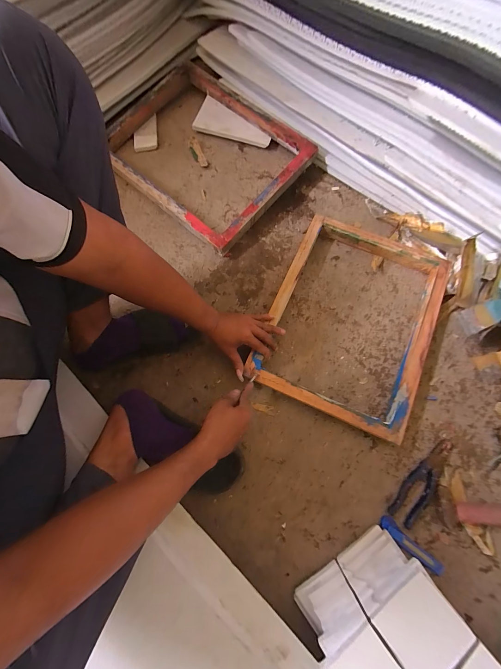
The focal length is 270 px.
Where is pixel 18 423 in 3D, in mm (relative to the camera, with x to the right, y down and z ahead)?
(-280, 107, 321)

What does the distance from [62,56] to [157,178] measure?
0.475 meters

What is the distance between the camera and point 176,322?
24.36 inches

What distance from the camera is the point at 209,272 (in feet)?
2.227

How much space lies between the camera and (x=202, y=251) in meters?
0.692

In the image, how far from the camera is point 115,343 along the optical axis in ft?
1.995

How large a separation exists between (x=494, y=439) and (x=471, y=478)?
9.6cm

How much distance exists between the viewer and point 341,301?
656 mm

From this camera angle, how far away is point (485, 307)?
1.795ft

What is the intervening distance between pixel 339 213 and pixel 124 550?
817 millimetres

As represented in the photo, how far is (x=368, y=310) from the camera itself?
648mm

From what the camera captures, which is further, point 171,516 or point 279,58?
point 279,58

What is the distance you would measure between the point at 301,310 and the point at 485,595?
64.7 cm

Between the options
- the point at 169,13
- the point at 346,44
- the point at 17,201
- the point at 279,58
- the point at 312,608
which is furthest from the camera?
the point at 169,13

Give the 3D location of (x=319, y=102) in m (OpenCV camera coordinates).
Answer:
(0.176, -0.592, 0.677)

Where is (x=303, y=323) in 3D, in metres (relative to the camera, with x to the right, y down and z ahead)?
(0.129, -0.027, 0.648)

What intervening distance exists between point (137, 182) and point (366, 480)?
89.5cm

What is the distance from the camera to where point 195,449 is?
40.3 centimetres

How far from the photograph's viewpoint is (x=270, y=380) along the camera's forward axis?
571 millimetres

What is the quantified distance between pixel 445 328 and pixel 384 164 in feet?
1.385

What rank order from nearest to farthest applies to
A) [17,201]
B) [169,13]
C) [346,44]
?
[17,201] < [346,44] < [169,13]

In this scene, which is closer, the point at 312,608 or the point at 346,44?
the point at 312,608
